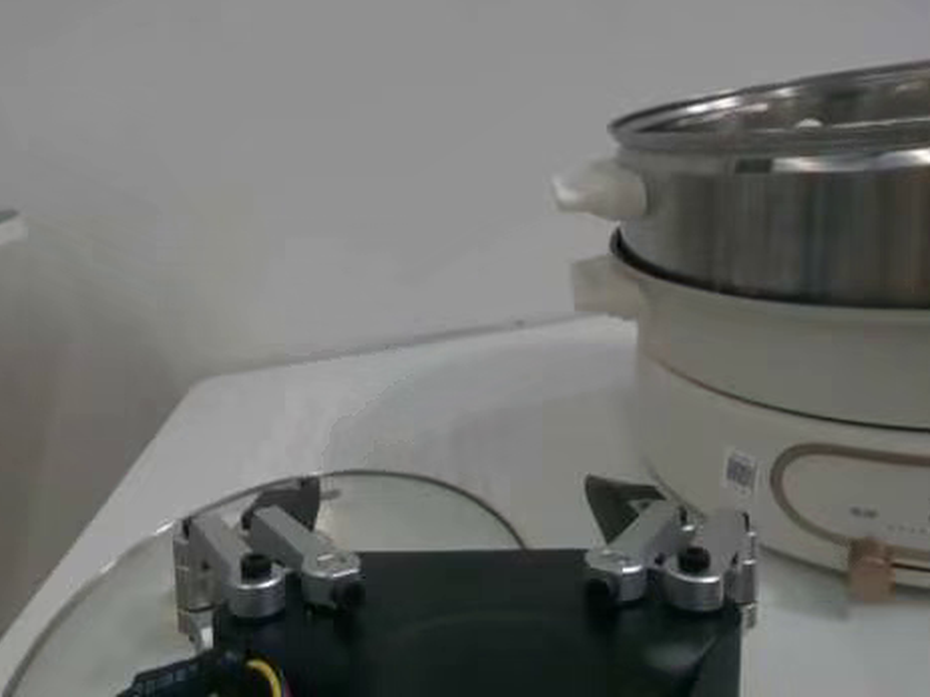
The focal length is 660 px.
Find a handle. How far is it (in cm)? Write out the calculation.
Pixel: (599, 189)
Endpoints: (553, 189), (645, 189)
Apparent span = 645 - 553 = 92 px
True span ≈ 4.9 cm
Depth = focal length * true span / apparent span = 660 * 4.9 / 92 = 35.2 cm
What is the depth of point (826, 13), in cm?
60.9
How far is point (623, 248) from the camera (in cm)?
38.1
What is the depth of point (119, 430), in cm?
76.7
